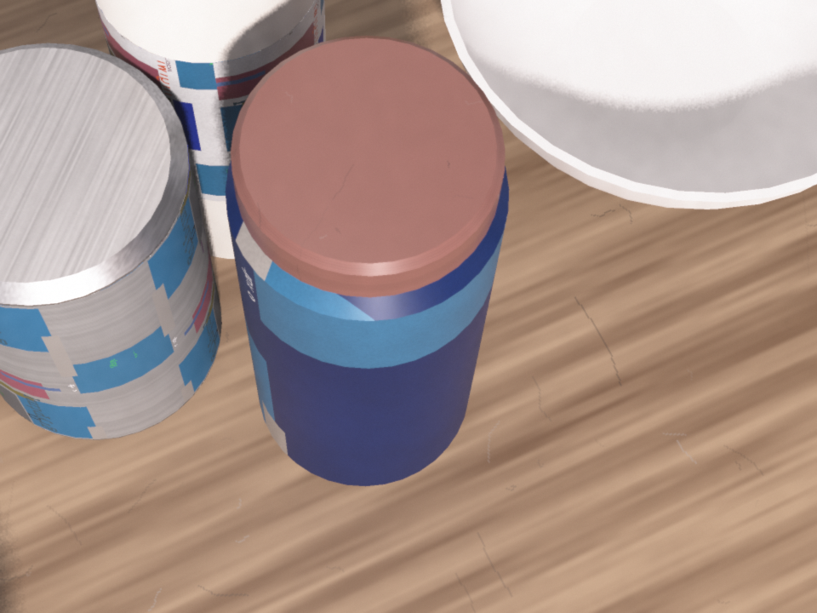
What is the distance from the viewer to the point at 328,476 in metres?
0.437

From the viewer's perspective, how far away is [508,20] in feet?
1.638

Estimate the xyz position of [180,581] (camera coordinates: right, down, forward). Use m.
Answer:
(-0.067, 0.081, 0.434)

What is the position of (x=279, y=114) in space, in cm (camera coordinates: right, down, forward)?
(-2.8, -4.2, 32.2)

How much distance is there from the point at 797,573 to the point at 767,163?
132mm

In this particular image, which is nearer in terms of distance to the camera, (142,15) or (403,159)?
(403,159)

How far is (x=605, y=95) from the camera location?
19.71 inches

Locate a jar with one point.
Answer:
[366,251]

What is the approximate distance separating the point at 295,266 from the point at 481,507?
0.155m

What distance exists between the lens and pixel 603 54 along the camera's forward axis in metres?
0.507

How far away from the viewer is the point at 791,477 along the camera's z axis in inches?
17.84

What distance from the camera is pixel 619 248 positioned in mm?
482

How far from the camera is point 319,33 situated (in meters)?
0.397

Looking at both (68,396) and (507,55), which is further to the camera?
(507,55)

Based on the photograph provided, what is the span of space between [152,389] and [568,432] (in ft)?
0.419

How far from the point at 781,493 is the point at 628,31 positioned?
16.8 centimetres

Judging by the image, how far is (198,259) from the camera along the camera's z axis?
400 mm

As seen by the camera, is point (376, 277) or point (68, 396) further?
point (68, 396)
